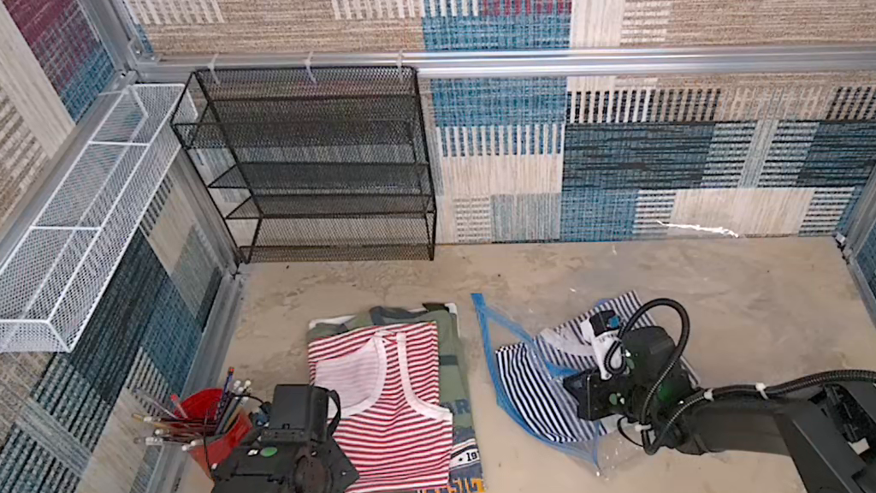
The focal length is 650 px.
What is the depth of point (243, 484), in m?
0.58
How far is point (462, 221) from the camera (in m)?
1.22
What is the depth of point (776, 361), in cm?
105.2
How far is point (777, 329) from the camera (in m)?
1.07
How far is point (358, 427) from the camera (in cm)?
91.9
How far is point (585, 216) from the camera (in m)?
1.22
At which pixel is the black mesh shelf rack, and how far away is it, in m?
(297, 157), 1.111 m
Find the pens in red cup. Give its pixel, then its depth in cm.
(177, 430), 87.1 cm
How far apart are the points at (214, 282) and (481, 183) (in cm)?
54.3
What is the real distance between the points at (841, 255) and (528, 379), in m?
0.67
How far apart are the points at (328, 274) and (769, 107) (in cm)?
81.6
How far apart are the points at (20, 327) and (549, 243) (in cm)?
83.2
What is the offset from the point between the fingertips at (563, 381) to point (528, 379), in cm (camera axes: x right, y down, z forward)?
-5.3, 0.2, 4.4
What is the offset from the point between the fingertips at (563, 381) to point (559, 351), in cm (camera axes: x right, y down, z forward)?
-0.2, -4.2, 6.9
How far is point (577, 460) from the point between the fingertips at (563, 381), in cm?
12.4
